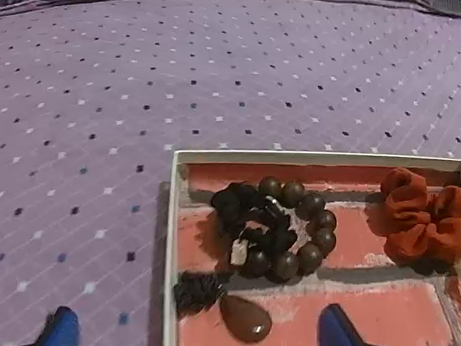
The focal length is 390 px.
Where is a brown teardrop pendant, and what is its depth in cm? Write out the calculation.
Pixel: (246, 319)
Edge pixels: (235, 339), (251, 301)
Size in pixels = √((251 − 235)² + (339 − 301)²) = 41 px
Real size ≈ 2.6 cm
Depth = focal length × real size / size in pixels = 390 × 2.6 / 41 = 24.7 cm
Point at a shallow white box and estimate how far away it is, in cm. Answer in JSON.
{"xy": [171, 294], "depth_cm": 22.6}
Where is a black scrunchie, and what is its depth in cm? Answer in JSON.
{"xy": [258, 224], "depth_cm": 27.6}
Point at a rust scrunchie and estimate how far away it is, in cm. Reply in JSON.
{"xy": [425, 224], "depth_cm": 26.6}
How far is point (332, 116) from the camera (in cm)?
41.5
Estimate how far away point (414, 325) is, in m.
0.24
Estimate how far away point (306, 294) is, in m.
0.26
